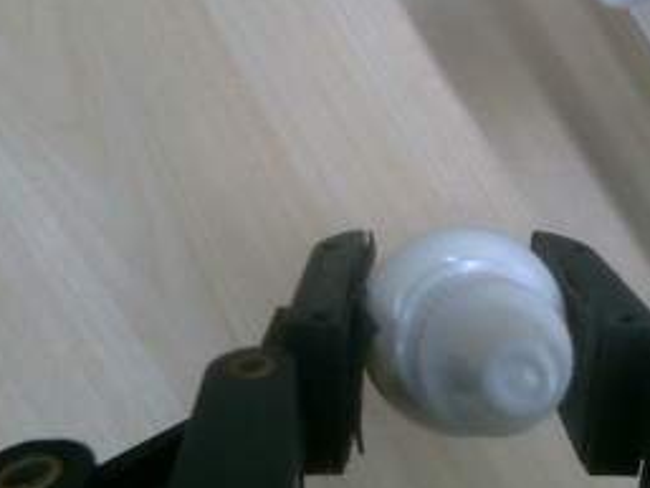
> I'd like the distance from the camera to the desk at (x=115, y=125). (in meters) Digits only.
0.155
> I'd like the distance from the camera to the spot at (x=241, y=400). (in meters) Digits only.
0.065
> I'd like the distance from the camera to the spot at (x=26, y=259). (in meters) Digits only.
0.155
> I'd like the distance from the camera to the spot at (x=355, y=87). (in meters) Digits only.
0.151
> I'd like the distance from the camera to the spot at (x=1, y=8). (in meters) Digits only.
0.160
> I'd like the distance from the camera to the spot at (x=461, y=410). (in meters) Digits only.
0.071
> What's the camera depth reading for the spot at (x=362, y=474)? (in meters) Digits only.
0.145
